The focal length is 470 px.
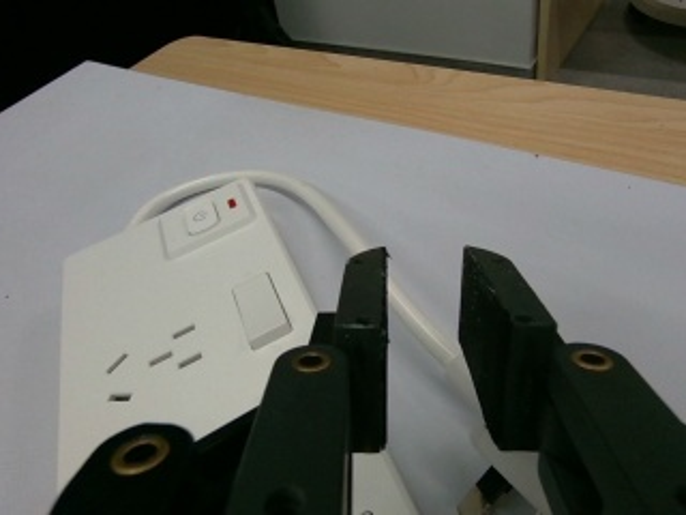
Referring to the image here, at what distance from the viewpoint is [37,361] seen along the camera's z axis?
8.09 inches

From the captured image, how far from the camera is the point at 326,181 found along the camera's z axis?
9.35 inches

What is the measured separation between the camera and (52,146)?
33.6 centimetres

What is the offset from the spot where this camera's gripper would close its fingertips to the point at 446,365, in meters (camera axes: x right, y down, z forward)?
(0.006, 0.020, 0.001)

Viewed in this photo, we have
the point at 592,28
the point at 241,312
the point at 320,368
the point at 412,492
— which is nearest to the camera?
the point at 320,368

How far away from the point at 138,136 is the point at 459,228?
231mm

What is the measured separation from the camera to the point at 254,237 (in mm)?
184

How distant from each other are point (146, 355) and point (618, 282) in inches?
6.46

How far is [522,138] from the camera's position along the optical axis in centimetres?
25.4

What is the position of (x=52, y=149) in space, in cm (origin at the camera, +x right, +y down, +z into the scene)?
(-19.7, -7.4, 33.4)

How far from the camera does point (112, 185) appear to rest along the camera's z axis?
0.285 metres

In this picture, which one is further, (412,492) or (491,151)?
(491,151)

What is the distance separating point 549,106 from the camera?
10.52 inches

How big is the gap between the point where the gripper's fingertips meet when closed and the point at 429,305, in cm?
6.4

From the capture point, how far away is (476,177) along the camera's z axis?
0.694 ft

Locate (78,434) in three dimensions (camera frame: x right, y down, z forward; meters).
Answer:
(-0.078, 0.053, 0.146)

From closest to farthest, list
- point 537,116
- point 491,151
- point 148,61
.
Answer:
1. point 491,151
2. point 537,116
3. point 148,61

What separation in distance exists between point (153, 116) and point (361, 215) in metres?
0.196

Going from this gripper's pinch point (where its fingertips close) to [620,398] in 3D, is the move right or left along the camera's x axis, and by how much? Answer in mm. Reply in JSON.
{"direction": "right", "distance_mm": 19}

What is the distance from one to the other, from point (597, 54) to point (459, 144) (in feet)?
4.665

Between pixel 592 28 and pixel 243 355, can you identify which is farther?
pixel 592 28

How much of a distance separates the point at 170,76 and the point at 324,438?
0.430 m

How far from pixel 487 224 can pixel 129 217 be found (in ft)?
0.612

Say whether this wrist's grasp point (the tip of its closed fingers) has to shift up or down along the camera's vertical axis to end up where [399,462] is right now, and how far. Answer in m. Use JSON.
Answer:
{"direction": "down", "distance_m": 0.055}

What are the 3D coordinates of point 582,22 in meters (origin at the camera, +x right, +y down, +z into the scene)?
(0.734, -0.723, 1.361)

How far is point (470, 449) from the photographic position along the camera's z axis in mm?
136

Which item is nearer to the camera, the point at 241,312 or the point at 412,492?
the point at 412,492
